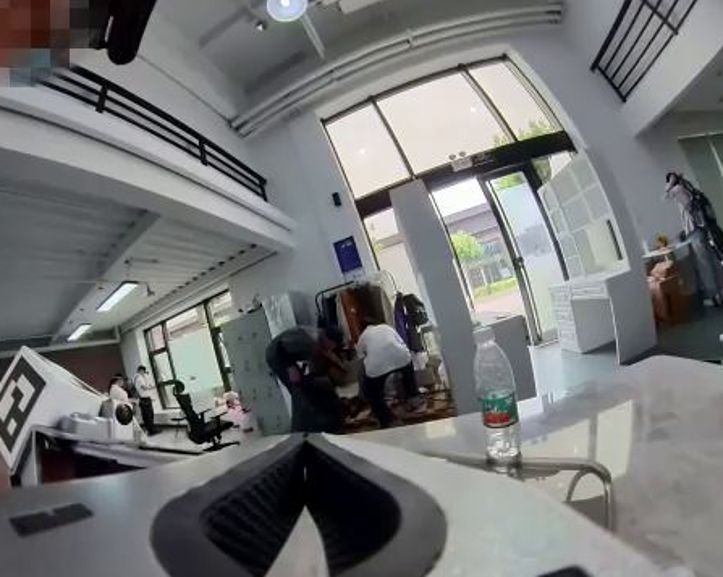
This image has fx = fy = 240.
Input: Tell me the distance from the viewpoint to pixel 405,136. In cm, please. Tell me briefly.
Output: The range from the camera to pixel 405,136 is 367.3 centimeters.
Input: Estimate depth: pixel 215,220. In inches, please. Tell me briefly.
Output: From the lens, pixel 215,220 is about 83.2 inches away.
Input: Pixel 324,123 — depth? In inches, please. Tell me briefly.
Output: The depth of pixel 324,123 is 152.8 inches.
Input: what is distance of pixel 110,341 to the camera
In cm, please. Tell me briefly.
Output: Looking through the camera, pixel 110,341 is about 354.9 centimeters away.
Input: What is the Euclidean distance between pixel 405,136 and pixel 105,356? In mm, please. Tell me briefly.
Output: The distance of pixel 405,136 from pixel 105,356 is about 7390 millimeters.
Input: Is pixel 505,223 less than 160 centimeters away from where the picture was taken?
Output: No
